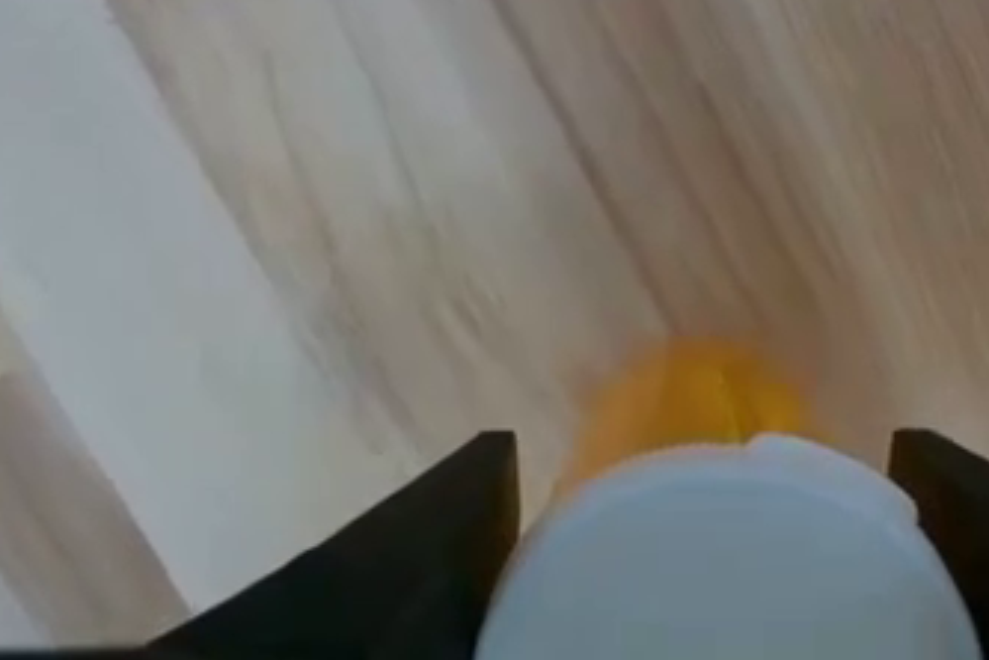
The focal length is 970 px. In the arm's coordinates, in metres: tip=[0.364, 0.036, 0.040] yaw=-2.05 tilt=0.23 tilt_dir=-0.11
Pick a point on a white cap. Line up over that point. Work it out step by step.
White cap: at (726, 643)
Going straight down, the gripper lands at: (716, 478)
Gap right in the picture ≈ 0.001 m
Gap up in the picture ≈ -0.005 m
Picture right, in the arm's axes = (cos(yaw), sin(yaw)) = (cos(-2.05), sin(-2.05)) = (-0.461, -0.887)
Picture up, in the arm's axes = (-sin(yaw), cos(yaw)) = (0.887, -0.461)
Move = gap right × picture right + gap up × picture up = 0.001 × (-0.461, -0.887) + (-0.005) × (0.887, -0.461) = (-0.005, 0.001) m
Target = tip + move = (0.364, 0.036) + (-0.005, 0.001) = (0.359, 0.037) m
Distance to move = √((-0.005)² + 0.001²) = 0.005 m
Lined up to begin with (within 0.02 m)? 0.005 < 0.02, so yes
